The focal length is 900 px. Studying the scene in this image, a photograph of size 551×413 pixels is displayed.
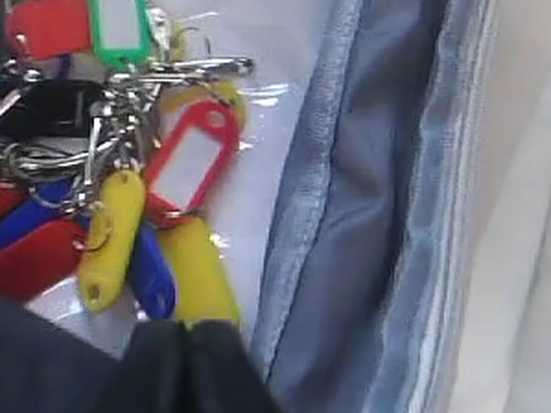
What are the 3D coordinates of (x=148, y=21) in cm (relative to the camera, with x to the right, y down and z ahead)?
(-4.6, -6.7, 32.4)

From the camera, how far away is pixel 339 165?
255 mm

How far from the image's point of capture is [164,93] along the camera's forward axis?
320 mm

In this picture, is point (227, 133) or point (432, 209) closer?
point (432, 209)

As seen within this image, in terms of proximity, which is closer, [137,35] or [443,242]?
[443,242]

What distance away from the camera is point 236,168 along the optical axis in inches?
12.73

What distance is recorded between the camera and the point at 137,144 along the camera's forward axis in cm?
30.9

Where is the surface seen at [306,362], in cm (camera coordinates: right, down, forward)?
(0.7, 3.8, 23.1)

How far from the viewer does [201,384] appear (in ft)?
0.321

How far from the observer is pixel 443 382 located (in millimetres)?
224

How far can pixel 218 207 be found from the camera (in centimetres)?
32.1

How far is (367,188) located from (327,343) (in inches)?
1.75

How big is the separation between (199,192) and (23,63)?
76 mm

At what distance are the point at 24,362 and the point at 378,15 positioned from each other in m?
0.140

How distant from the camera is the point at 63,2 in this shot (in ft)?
1.019

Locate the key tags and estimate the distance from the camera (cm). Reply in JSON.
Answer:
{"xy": [46, 166], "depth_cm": 30.0}

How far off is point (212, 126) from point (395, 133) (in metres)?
0.083
